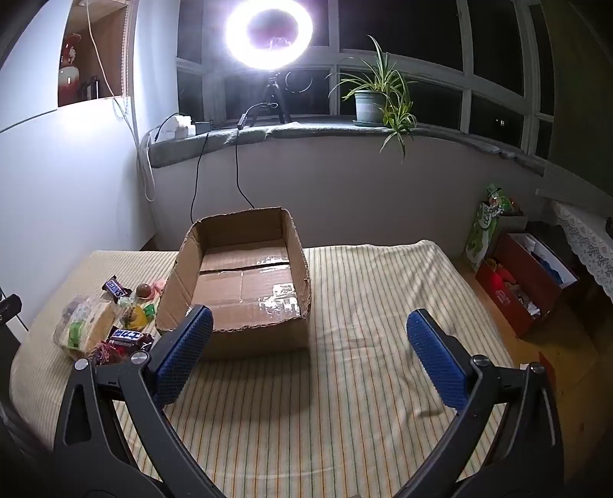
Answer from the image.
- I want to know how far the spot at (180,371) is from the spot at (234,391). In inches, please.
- Around 6.6 inches
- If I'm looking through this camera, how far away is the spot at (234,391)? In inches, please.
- Around 7.8 inches
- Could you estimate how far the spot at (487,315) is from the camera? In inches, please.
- Around 9.8 inches
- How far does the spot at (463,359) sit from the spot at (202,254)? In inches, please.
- Around 16.4 inches
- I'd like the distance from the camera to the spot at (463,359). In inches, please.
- Around 2.4 inches
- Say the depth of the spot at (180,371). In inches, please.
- Around 2.7 inches
